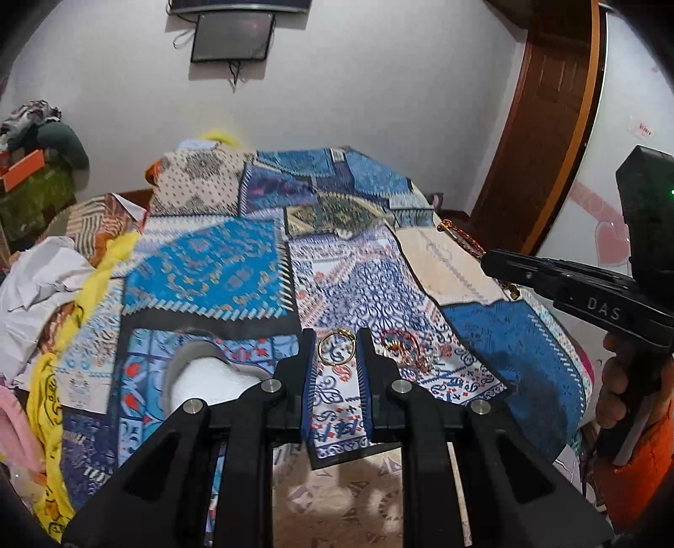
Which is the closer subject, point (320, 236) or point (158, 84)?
point (320, 236)

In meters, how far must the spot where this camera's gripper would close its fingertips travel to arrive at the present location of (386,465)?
0.098

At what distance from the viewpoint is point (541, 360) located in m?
0.239

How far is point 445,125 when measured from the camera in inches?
61.64

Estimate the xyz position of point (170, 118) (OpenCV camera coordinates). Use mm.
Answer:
(-905, -831, 999)

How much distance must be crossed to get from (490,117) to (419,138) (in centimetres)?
76.6

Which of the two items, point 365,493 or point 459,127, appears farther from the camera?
point 459,127

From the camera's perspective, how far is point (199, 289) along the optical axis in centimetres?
28.1

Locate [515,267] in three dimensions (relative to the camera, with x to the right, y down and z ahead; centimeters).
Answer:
(11.4, -0.3, 13.8)

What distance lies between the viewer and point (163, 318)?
0.757ft

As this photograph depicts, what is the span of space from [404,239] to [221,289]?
0.304 metres

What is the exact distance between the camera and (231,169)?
0.579 meters

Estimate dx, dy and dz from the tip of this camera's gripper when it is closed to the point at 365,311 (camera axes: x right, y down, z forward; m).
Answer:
(0.027, 0.004, 0.125)

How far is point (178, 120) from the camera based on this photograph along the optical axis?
3.382 ft

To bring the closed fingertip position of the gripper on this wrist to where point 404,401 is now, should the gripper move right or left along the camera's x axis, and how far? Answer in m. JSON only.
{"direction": "right", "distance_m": 0.021}

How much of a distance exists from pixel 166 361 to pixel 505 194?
2257 millimetres

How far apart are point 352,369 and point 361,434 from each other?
0.203ft

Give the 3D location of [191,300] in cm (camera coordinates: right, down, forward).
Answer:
(-16.8, 3.3, 26.3)

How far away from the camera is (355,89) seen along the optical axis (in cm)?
124.9

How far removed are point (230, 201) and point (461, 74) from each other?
1.842m

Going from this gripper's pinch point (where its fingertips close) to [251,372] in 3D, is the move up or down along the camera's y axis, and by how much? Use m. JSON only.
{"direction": "down", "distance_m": 0.050}

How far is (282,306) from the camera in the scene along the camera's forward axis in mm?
299

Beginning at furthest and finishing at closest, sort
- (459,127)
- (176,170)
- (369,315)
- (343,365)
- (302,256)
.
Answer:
1. (459,127)
2. (176,170)
3. (302,256)
4. (369,315)
5. (343,365)

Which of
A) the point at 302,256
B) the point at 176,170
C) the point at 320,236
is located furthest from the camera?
the point at 176,170

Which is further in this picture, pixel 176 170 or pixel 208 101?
pixel 208 101

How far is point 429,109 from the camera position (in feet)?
4.738

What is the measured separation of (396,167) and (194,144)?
1438 millimetres
